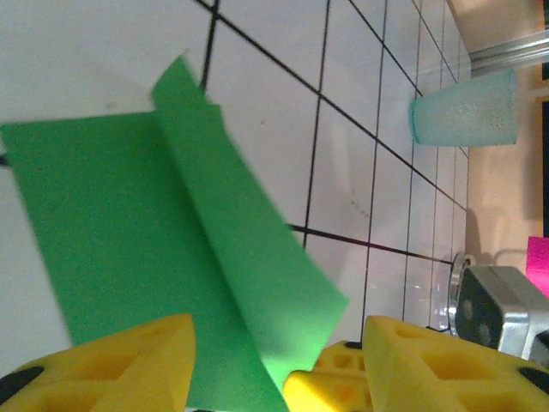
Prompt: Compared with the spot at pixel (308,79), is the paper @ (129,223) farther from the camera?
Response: No.

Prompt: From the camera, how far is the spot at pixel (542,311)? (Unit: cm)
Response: 13.5

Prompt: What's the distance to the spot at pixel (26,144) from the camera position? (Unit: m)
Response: 0.113

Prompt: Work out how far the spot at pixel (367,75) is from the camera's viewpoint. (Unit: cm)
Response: 30.9

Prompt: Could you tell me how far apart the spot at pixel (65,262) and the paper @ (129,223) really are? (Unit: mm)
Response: 27

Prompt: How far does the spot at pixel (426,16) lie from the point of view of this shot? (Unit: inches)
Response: 17.5

